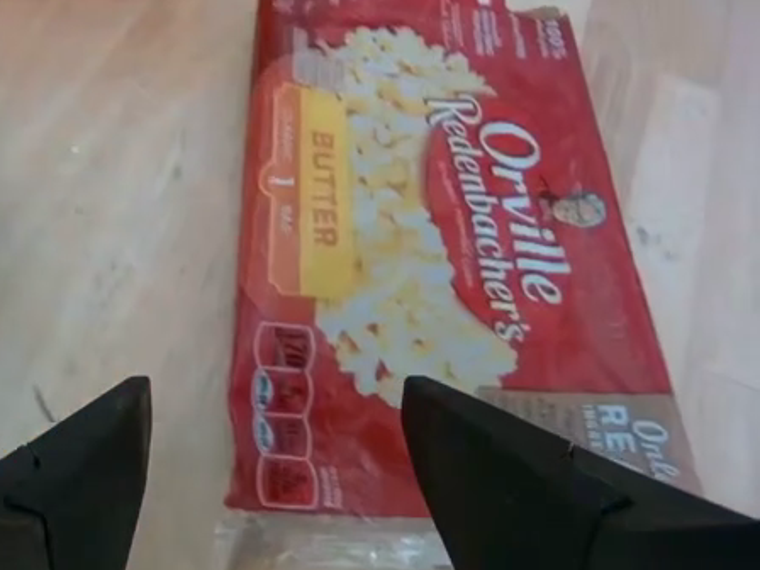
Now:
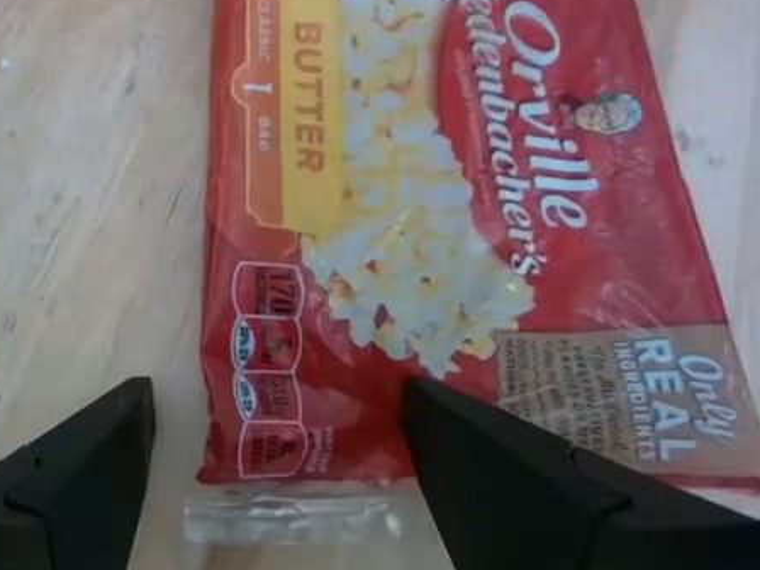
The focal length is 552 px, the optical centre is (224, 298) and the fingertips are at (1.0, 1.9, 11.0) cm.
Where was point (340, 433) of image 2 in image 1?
[347, 471]
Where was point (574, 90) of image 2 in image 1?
[552, 188]
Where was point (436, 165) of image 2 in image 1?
[427, 249]
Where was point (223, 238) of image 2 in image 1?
[249, 301]
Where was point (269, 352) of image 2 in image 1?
[285, 398]
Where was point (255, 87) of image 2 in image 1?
[279, 181]
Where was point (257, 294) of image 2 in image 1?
[275, 349]
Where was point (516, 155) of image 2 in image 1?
[501, 240]
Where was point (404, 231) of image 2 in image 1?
[400, 301]
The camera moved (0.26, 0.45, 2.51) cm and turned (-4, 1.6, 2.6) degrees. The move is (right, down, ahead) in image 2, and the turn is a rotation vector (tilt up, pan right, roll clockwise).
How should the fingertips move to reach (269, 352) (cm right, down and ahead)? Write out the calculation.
Same point in image 1: (285, 398)
Lens distortion: small
With the camera's turn undone = (285, 398) rotated by (4, -1.6, -2.6) degrees = (272, 356)
Parallax in y = 356 - 352 = 4 px, too small to triangulate
Depth: about 10.7 cm
Right of the camera = (x - centre x) * depth / focal length = (269 - 224) * 10.7 / 552 = 0.9 cm
Down from the camera = (y - centre y) * depth / focal length = (352 - 298) * 10.7 / 552 = 1.0 cm
Offset = (right, down, depth) - fingertips = (0.9, 1.0, 10.7) - (1.0, 1.9, 11.0) = (-0.1, -0.9, -0.3) cm
Between the fingers? yes
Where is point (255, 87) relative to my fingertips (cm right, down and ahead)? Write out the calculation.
Same point in image 1: (279, 181)
Lens distortion: small
With the camera's turn undone = (279, 181) rotated by (4, -1.6, -2.6) degrees = (258, 138)
Parallax in y = 138 - 87 = 51 px
Pixels from centre = 138 - 298 = -160 px
Depth = (focal length * move down - pixels from centre * move ahead) / parallax = (552 * 0.45 - (-160) * 2.51) / 51 = (248.4 - (-401.6)) / 51 = 650 / 51 = 12.7 cm
Right of the camera = (x - centre x) * depth / focal length = (255 - 224) * 12.7 / 552 = 0.7 cm
Down from the camera = (y - centre y) * depth / focal length = (87 - 298) * 12.7 / 552 = -4.9 cm
Offset = (right, down, depth) - fingertips = (0.7, -4.9, 12.7) - (1.0, 1.9, 11.0) = (-0.3, -6.8, 1.7) cm
Between the fingers? no
